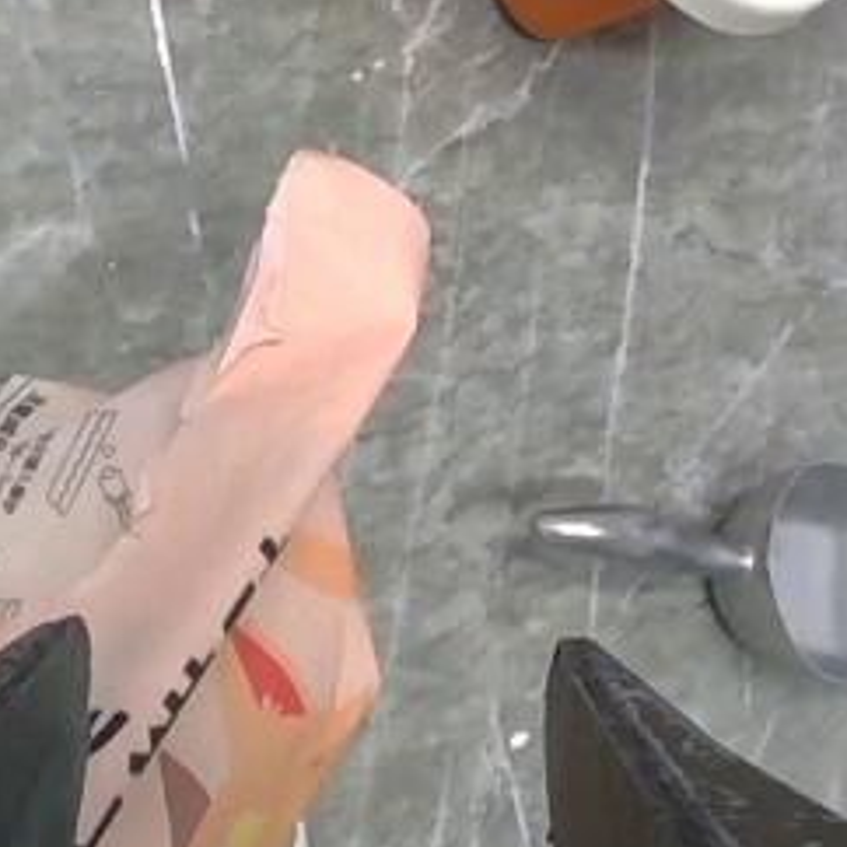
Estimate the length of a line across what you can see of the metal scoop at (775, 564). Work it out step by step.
Real span ≈ 7.4 cm
Edges: (739, 637), (826, 462)
Apparent span = √((826 − 739)² + (637 − 462)²) = 195 px
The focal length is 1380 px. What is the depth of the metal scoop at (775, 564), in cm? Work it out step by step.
Distance from the camera = focal length × real span / apparent span = 1380 × 7.4 / 195 = 52.4 cm
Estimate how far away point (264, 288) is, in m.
0.272
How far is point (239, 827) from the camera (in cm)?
27.4
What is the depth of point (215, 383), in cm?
26.5
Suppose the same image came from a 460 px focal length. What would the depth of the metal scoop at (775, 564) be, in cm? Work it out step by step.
Distance from the camera = focal length × real span / apparent span = 460 × 7.4 / 195 = 17.5 cm
